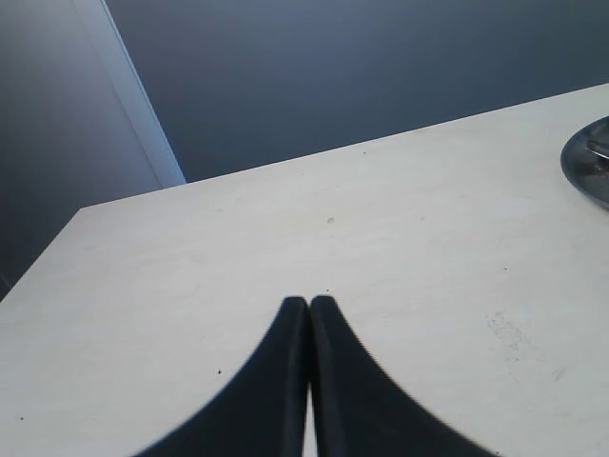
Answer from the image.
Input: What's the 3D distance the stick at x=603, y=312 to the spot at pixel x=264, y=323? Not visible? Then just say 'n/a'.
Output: n/a
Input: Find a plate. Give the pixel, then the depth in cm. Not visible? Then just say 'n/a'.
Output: x=584, y=167, 47.4 cm
